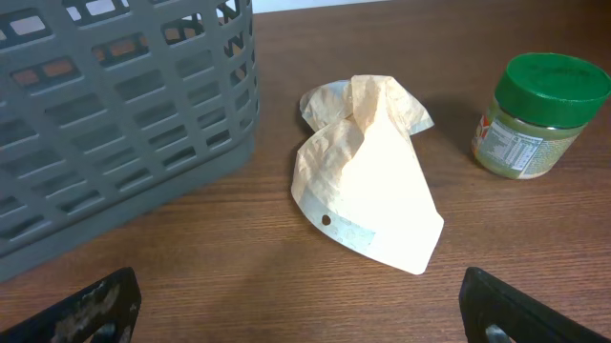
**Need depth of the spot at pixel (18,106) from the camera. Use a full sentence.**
In camera coordinates, the spot at pixel (18,106) has a depth of 0.161 meters.

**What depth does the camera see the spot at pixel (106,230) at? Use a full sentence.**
Seen from the camera, the spot at pixel (106,230) lies at a depth of 0.261 meters.

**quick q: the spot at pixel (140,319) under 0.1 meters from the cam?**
no

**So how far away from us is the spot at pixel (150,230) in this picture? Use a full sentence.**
The estimated depth of the spot at pixel (150,230) from the camera is 0.261 meters.

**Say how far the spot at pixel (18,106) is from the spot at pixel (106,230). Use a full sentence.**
In the real scene, the spot at pixel (18,106) and the spot at pixel (106,230) are separated by 0.132 meters, point to point.

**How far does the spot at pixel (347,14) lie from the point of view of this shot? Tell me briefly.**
The depth of the spot at pixel (347,14) is 0.522 meters.

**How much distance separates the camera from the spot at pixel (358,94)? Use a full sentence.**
Along the camera's viewing axis, the spot at pixel (358,94) is 0.257 meters out.

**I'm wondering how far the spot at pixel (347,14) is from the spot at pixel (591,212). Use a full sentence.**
A string stretched from the spot at pixel (591,212) to the spot at pixel (347,14) would measure 0.436 meters.

